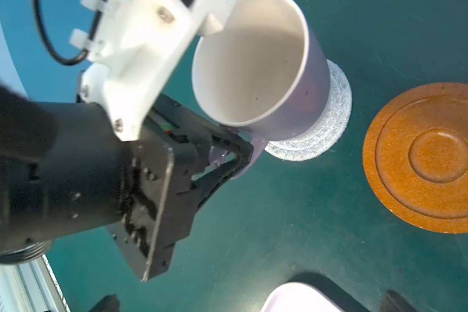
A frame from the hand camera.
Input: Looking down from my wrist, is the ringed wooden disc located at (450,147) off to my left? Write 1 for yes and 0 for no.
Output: 0
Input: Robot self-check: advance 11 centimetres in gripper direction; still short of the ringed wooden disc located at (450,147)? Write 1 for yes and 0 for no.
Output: 1
